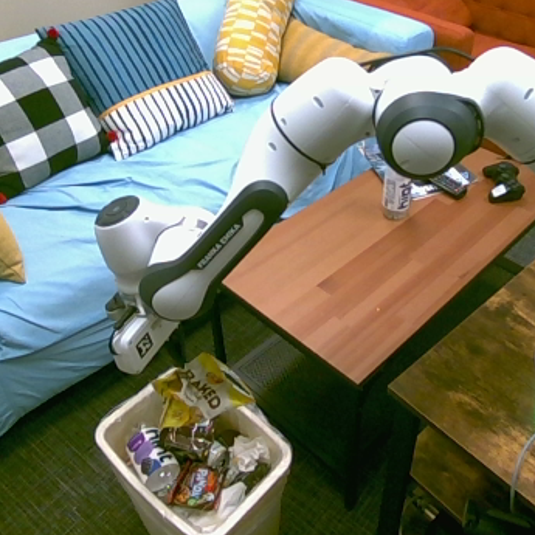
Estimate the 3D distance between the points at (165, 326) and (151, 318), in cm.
4.3
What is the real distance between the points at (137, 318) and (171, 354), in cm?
12.5
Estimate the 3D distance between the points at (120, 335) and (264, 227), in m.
0.310
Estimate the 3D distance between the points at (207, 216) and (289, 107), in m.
0.233
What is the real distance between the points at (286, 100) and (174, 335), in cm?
48.1
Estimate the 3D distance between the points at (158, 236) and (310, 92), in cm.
32.0
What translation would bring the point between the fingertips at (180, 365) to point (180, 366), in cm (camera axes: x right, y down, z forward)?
0.4, -0.1, -1.5
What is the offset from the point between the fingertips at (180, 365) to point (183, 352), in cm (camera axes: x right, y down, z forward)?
1.0, -2.6, -1.8
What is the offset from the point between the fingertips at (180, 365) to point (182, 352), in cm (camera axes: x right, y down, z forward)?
0.8, -2.7, -2.3
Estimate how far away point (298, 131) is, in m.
0.764
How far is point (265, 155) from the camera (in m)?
0.774
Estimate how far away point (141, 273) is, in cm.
89.8
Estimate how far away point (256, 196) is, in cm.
76.6
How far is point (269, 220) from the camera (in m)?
0.784
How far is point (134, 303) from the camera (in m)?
0.929
